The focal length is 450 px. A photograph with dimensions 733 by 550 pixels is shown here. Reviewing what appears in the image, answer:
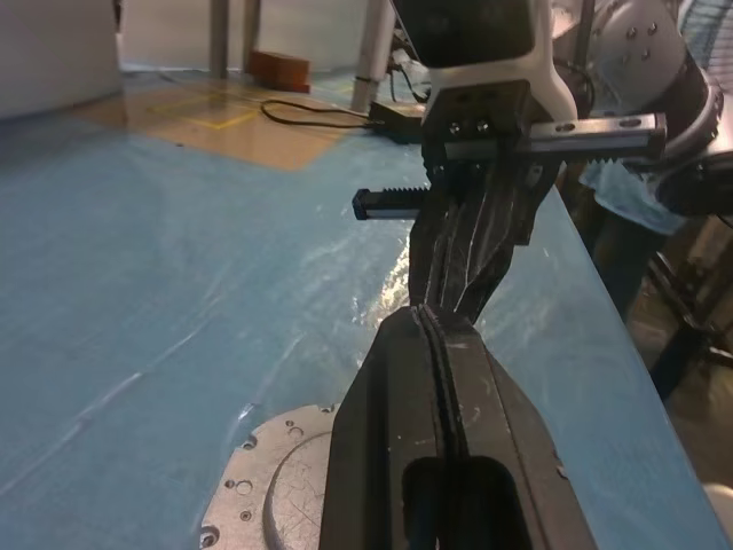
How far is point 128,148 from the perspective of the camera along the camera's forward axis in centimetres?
50.4

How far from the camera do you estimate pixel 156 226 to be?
366 mm

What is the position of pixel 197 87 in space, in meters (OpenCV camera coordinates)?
(-0.325, -0.366, 0.836)

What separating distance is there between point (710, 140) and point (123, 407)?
1.200ft

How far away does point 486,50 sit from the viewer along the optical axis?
14.4 cm

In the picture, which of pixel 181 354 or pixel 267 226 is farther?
pixel 267 226

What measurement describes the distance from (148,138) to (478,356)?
58.3 centimetres

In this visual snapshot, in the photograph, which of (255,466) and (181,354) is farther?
(181,354)

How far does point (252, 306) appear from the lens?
0.979ft

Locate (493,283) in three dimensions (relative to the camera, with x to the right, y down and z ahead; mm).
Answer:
(39, 1, 143)

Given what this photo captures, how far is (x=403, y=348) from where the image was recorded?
77mm

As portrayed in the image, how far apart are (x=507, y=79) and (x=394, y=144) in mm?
588

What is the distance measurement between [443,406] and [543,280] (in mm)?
367

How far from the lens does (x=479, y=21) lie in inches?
5.32

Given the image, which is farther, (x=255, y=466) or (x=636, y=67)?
(x=636, y=67)

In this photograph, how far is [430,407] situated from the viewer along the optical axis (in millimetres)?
66

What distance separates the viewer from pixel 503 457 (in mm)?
61

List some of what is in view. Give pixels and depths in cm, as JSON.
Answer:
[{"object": "grey disc", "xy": [281, 482], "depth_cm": 15.8}]
